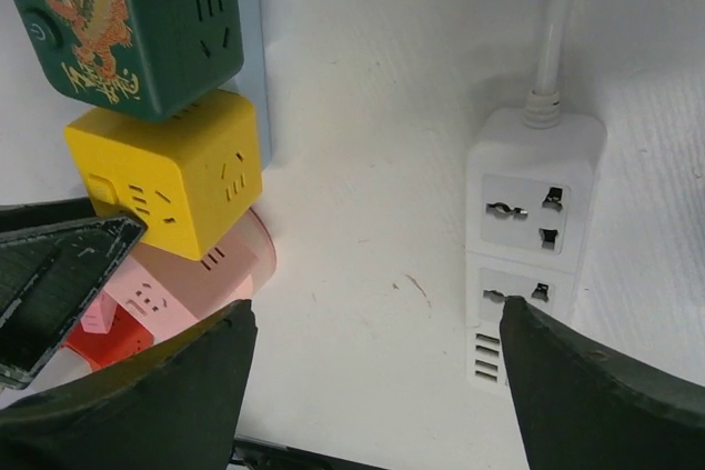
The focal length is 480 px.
Q: Would shoving the yellow cube @ x=170, y=170 rightward bring it closer to the middle of the picture?
a: yes
b: no
A: a
Q: If this photo were mirrored horizontally, on which side of the gripper would the yellow cube @ x=170, y=170 appear, right or left?
a: left
b: right
A: b
Q: Would turning the camera right reduce the error in centring the dark green cube adapter @ x=137, y=42?
a: yes
b: no
A: b
